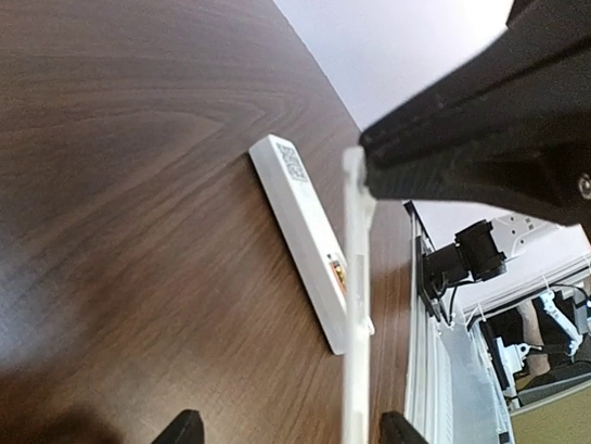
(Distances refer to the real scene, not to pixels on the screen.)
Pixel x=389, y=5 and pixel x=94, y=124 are 0.67 m apart.
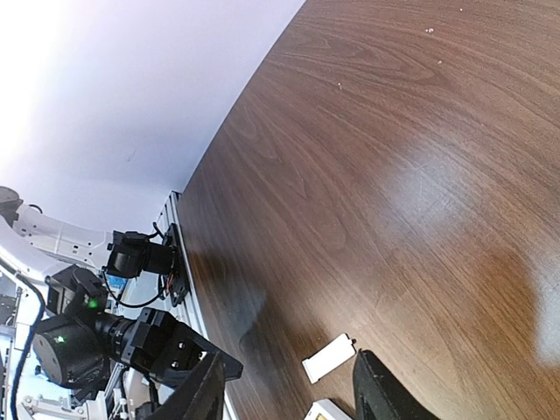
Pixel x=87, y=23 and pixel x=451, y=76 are 0.64 m apart.
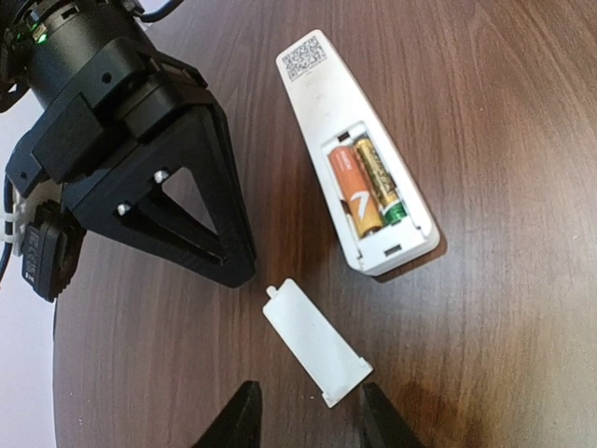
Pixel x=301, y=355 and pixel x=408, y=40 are 0.18 m apart.
